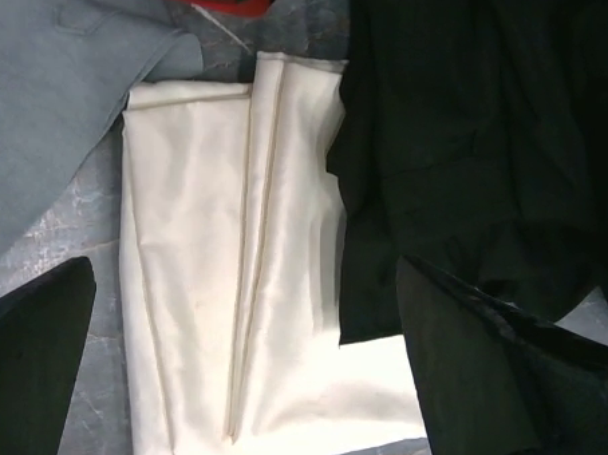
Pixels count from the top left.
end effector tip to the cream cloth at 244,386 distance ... 7.2 inches
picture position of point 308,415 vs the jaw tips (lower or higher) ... lower
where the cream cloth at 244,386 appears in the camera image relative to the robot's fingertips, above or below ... below
